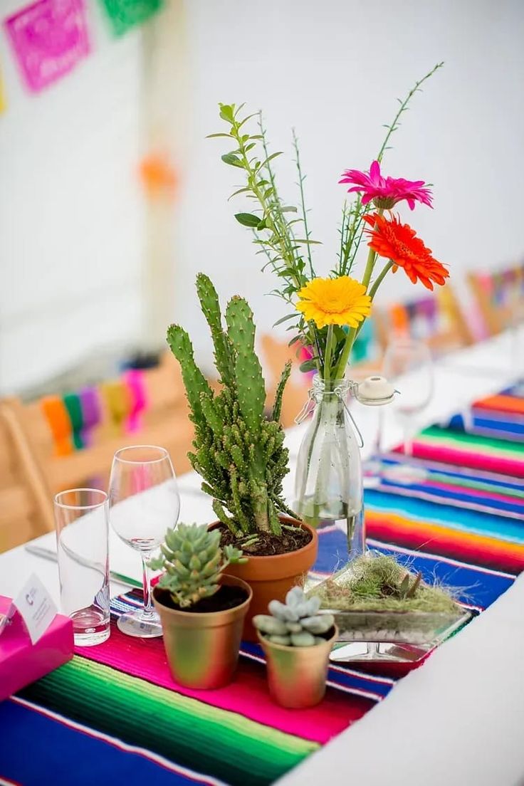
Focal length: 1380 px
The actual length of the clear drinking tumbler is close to 0.5 ft.
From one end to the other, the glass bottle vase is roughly 0.6 ft.
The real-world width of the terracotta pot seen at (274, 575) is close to 0.4 ft.
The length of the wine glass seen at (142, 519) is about 0.6 ft.
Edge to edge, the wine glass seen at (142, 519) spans 0.2 ft.
